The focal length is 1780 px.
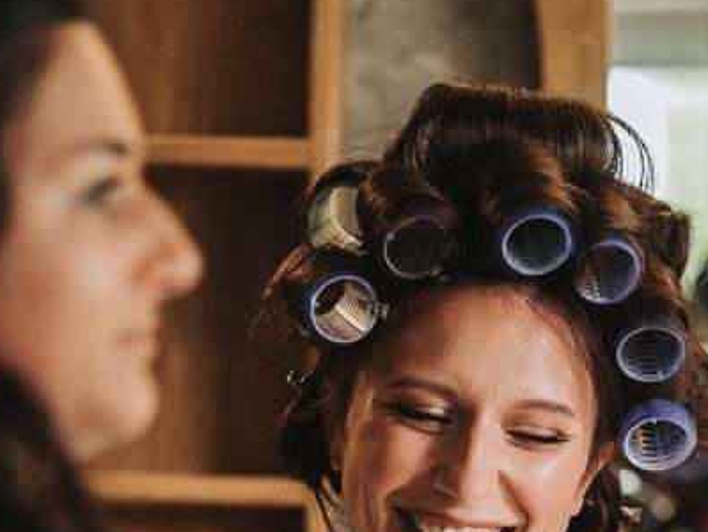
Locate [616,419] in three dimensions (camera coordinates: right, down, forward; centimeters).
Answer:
(26, 15, 174)

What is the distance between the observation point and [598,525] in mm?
1827

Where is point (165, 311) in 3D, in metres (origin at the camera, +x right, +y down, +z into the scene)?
(-0.29, 0.07, 2.76)

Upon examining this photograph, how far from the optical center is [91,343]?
811mm

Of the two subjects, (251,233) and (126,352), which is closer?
(126,352)

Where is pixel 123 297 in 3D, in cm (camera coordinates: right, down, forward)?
(-11, 1, 82)

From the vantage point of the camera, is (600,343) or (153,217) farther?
(600,343)

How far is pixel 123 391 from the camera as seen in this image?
83cm

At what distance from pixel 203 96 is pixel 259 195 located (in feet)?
0.59

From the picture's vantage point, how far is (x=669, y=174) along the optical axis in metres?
3.70

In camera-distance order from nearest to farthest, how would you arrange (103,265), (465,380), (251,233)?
(103,265) < (465,380) < (251,233)

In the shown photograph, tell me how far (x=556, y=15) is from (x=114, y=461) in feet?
3.15

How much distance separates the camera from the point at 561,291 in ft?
5.55

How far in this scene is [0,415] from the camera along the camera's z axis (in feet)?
2.56

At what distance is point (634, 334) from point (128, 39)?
1308mm

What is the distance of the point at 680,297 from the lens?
1.72 m

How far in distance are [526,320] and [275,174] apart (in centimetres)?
106

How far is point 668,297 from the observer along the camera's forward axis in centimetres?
170

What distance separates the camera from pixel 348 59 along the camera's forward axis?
2777 millimetres

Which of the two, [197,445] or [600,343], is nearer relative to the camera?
[600,343]

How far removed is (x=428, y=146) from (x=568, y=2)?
3.32ft

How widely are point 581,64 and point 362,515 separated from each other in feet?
3.79

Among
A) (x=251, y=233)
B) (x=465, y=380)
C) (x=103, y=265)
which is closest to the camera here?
(x=103, y=265)
